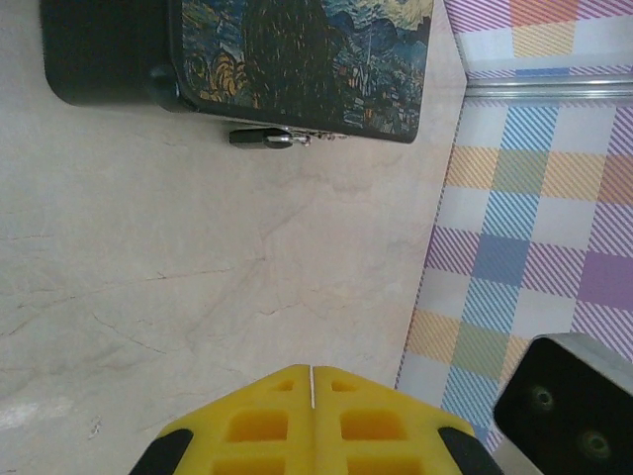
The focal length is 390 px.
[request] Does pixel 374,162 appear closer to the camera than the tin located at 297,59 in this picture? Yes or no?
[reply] No
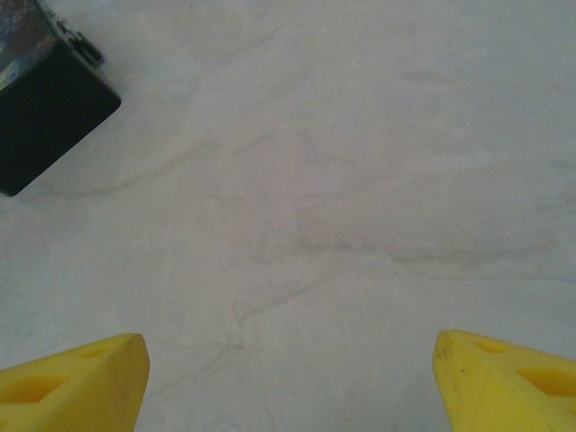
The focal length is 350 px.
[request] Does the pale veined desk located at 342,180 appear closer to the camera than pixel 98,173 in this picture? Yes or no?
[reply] Yes
